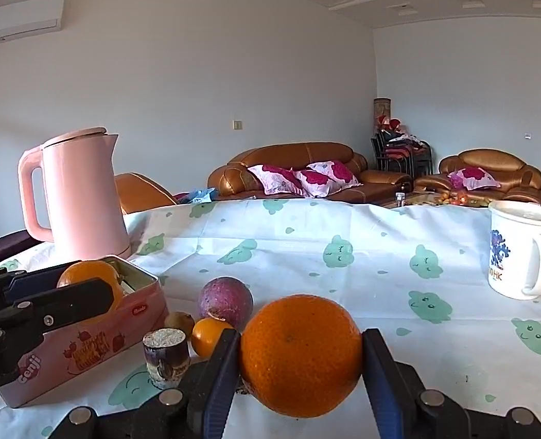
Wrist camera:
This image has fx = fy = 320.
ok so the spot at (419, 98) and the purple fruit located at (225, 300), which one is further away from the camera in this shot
The spot at (419, 98), by depth.

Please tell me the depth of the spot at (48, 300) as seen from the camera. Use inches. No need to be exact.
About 5 in.

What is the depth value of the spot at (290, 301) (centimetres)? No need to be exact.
Depth: 12 cm.

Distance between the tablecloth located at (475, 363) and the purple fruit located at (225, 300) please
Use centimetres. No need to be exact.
It's about 22 cm.

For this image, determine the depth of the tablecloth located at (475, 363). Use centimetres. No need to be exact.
Roughly 19 cm.

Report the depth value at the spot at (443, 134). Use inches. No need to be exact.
About 148 in.

